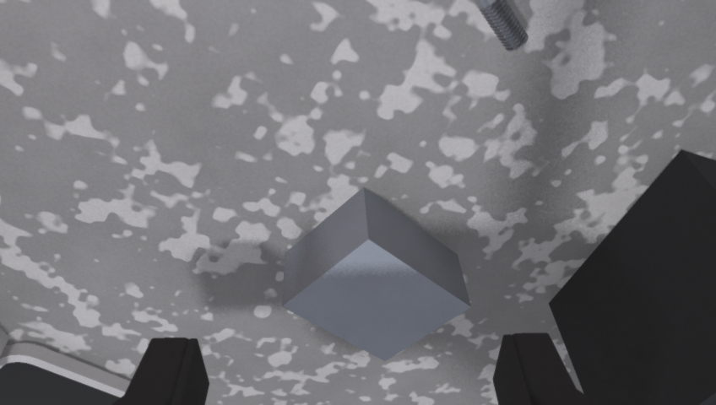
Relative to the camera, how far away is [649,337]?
15.9 cm

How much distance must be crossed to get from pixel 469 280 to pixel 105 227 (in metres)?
0.12

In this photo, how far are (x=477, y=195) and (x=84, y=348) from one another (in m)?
0.15

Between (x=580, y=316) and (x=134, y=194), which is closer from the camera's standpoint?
(x=134, y=194)

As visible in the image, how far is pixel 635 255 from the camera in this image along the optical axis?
17.1 cm

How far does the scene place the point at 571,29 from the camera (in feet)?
0.46

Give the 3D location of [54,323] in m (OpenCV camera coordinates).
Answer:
(-0.107, 0.043, 0.201)

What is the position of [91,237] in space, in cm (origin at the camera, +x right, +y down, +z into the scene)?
(-8.2, 1.1, 17.5)

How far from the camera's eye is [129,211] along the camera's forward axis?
0.555ft

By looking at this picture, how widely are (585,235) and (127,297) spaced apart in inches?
6.09

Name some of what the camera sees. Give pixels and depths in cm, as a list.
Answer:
- block [373, 278]: 16.1 cm

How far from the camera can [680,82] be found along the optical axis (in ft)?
0.49

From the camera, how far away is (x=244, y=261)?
0.609 feet

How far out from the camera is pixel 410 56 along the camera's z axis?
14.2 centimetres

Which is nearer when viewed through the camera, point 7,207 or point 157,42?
point 157,42

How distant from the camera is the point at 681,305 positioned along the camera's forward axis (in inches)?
5.96

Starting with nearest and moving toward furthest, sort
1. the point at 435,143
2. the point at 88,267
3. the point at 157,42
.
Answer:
the point at 157,42 < the point at 435,143 < the point at 88,267

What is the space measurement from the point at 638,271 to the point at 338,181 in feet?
0.30
